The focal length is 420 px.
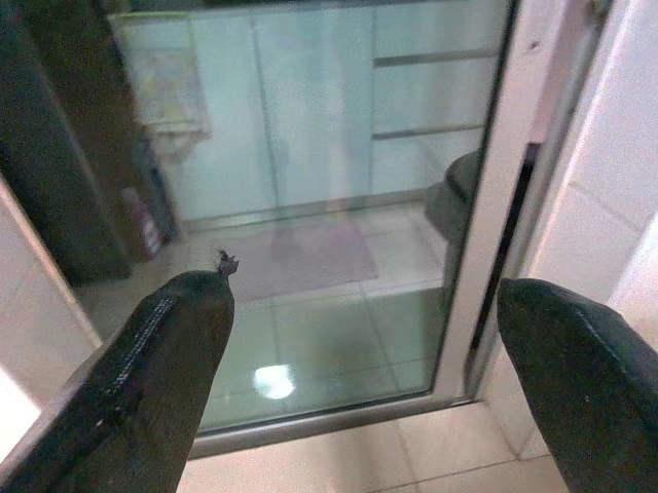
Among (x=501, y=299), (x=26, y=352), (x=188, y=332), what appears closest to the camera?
(x=188, y=332)

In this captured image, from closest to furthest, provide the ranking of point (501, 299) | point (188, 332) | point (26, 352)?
point (188, 332)
point (501, 299)
point (26, 352)

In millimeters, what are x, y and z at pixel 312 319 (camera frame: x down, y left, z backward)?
(140, 37, -804)

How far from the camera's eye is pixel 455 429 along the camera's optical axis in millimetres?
853

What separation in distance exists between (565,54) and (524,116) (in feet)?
0.268

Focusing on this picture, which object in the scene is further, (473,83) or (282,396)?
(282,396)

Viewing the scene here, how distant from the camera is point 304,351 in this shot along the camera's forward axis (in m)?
0.815

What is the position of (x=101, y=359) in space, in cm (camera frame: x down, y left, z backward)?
(1.7, 3.5, -6.4)

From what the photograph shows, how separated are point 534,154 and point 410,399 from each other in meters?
0.557

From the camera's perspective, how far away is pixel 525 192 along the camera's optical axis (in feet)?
2.036

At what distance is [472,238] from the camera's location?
2.057ft

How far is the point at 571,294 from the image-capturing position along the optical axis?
79mm

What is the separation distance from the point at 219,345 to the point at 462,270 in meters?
0.634

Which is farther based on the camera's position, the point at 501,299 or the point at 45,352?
the point at 45,352

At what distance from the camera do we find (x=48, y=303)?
49.8 centimetres

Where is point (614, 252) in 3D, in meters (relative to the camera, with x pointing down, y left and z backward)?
(0.006, -0.342, -0.503)

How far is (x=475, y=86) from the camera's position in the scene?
49.9 cm

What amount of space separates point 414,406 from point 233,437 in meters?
0.380

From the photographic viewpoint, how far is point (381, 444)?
2.748 ft

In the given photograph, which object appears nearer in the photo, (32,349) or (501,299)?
(501,299)

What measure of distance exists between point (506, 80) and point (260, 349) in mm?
606

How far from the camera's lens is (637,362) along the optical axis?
0.062 metres

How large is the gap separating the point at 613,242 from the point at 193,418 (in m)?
0.563
